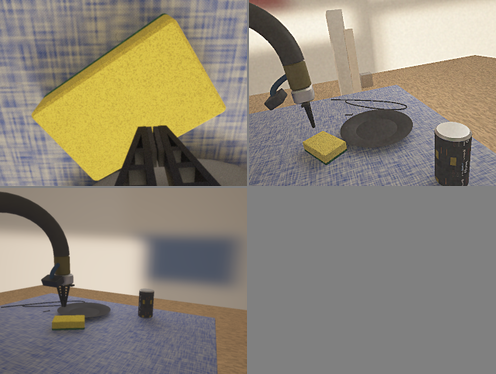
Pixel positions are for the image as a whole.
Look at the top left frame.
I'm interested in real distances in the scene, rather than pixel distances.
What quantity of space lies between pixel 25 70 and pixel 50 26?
4.0cm

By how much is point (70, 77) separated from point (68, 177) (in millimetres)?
101

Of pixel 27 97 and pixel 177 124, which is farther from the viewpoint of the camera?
pixel 27 97

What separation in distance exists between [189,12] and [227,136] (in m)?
0.112

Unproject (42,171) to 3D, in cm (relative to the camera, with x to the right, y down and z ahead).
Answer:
(-7.5, 7.3, 22.1)

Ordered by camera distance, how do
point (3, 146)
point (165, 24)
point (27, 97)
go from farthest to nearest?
point (3, 146) → point (27, 97) → point (165, 24)

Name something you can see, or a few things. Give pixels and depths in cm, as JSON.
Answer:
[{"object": "sponge", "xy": [129, 97], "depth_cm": 15.3}]

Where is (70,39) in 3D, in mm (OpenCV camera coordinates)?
(-38, -38, 170)

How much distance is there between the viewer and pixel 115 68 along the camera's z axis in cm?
14.5

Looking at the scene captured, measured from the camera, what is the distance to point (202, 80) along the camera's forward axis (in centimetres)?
14.8

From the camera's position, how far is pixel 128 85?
15.0 centimetres

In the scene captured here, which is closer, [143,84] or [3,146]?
[143,84]

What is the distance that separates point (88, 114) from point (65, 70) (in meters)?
0.043

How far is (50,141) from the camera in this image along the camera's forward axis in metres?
0.207

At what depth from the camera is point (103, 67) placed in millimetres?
145

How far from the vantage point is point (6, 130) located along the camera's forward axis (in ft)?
0.664

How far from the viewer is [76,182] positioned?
0.740 feet

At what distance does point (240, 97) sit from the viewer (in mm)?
187
